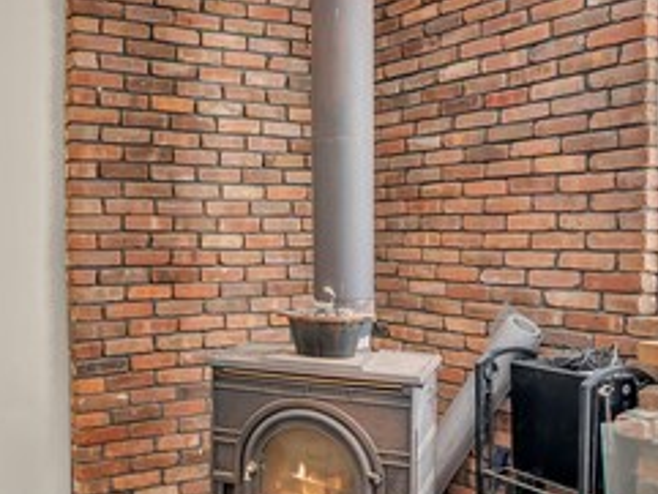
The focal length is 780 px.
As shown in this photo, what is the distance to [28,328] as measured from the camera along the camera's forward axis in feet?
9.18

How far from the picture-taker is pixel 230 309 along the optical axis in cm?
323

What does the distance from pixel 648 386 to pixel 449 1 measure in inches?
64.1

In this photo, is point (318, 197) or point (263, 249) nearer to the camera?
point (318, 197)

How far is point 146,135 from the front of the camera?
2974mm

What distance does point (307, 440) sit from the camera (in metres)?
2.39

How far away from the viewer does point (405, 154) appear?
3543 mm

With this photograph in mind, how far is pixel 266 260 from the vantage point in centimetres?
332

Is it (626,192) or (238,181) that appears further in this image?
(238,181)

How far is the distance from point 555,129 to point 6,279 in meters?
2.02

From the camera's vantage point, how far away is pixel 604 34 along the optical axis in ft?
8.96

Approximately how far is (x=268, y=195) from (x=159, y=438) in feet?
3.60

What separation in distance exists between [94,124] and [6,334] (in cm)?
86

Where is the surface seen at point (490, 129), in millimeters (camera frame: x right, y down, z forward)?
(566, -443, 3146)

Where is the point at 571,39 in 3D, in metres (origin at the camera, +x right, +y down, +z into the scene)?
(0.77, -0.69, 2.84)

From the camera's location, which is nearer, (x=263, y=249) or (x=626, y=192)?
(x=626, y=192)

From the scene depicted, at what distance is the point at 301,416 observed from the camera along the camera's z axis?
235cm

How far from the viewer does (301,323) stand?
2426mm

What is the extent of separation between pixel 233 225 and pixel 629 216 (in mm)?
1407

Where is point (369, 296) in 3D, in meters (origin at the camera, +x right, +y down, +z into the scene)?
(0.11, 0.16, 2.66)

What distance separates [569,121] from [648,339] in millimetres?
752
